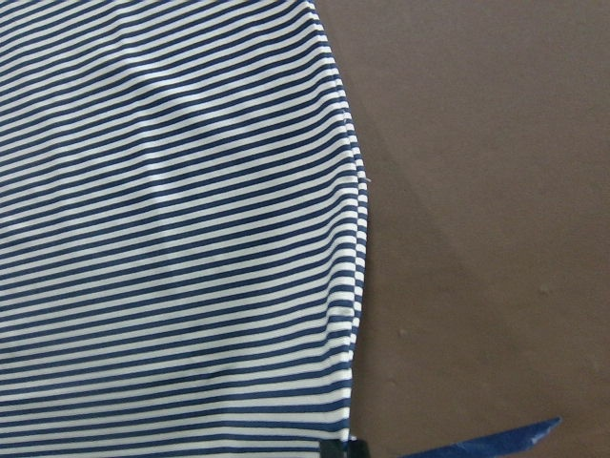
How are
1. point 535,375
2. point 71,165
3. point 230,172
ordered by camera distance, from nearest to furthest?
point 535,375
point 230,172
point 71,165

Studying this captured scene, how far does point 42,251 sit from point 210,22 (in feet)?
0.534

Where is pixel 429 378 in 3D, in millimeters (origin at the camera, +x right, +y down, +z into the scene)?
(58, 71, 206)

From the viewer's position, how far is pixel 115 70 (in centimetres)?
25.1

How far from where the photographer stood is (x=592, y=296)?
192mm

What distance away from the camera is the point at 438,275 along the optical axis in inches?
8.19

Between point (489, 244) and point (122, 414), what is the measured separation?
0.680 feet

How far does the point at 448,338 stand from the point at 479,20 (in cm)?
15.1

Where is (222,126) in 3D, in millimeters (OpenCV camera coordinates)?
(-44, -54, 234)

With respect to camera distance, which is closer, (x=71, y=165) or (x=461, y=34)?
(x=461, y=34)

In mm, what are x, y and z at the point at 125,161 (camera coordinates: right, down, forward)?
(-102, -37, 248)

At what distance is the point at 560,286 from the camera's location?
0.196m

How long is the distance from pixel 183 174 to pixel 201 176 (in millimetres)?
11

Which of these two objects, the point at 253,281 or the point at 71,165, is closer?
the point at 253,281

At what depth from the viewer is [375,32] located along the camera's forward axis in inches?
8.72

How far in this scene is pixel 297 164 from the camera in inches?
8.79

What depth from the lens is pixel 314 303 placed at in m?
0.214

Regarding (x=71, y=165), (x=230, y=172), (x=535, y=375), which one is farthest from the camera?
(x=71, y=165)

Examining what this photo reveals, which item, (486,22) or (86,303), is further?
(86,303)

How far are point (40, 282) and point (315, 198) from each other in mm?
170

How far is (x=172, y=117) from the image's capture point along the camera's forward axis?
0.242 metres

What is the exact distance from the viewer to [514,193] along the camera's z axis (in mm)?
202

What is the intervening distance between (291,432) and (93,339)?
0.404 ft
